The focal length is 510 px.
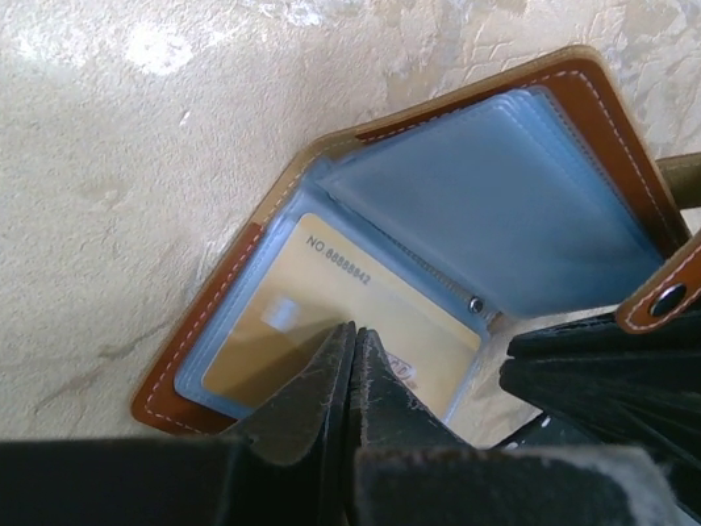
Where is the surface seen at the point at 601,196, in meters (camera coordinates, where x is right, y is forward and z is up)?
(0.058, 0.115, 0.015)

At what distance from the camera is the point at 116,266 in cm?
12.4

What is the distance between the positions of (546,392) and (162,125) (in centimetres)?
13.1

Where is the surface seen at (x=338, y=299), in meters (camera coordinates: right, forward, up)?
(-0.003, 0.149, -0.010)

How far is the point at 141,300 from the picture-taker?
0.13 metres

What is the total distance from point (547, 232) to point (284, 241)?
0.07m

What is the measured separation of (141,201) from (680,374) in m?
0.14

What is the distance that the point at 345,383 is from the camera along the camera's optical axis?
0.10m

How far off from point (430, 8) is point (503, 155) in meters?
0.07

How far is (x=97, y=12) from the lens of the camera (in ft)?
0.36

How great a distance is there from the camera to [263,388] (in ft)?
0.47

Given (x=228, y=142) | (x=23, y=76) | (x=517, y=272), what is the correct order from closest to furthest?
(x=23, y=76), (x=228, y=142), (x=517, y=272)

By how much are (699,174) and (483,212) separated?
0.172ft

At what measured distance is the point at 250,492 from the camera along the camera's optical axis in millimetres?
40

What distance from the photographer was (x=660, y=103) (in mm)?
224

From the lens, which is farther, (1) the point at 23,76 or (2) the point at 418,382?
(2) the point at 418,382

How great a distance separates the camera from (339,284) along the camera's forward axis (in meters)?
0.15

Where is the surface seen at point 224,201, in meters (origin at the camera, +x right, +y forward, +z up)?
(-0.032, 0.133, 0.016)

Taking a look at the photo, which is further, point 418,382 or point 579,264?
point 418,382

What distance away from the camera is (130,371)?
13.1cm

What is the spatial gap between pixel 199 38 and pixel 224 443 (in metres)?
0.11

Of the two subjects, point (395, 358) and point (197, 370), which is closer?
point (197, 370)

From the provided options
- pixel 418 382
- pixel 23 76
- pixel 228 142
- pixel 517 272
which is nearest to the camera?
pixel 23 76
